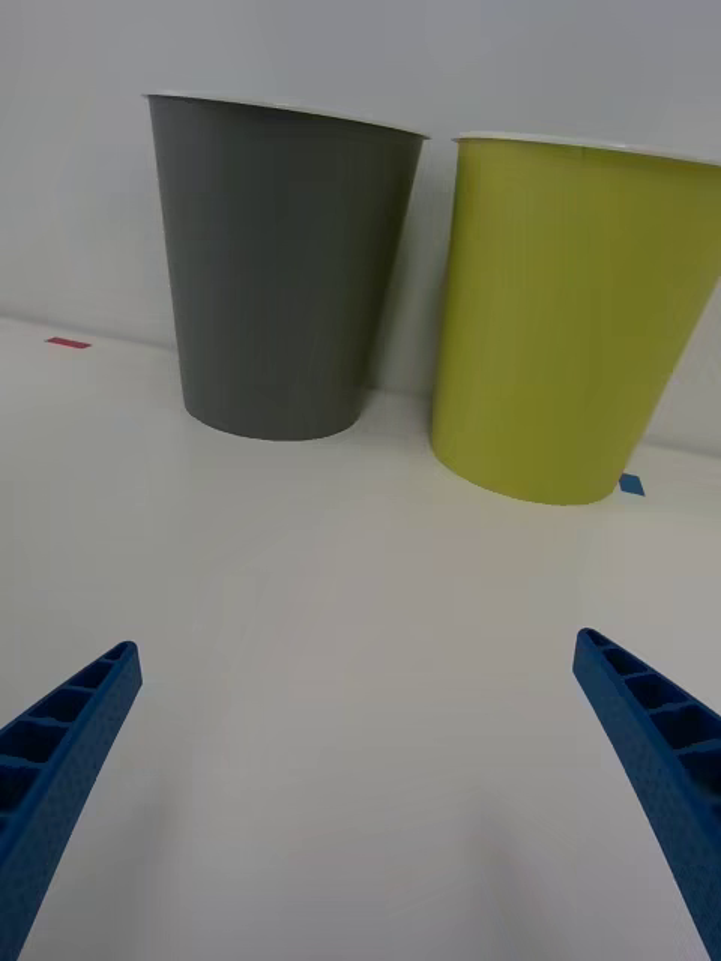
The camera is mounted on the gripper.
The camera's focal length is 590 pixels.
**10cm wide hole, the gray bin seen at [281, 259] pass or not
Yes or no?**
No.

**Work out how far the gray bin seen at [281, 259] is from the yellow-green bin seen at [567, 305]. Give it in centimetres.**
18.8

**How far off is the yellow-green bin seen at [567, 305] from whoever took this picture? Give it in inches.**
14.2

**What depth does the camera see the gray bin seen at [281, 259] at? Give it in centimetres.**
39.6

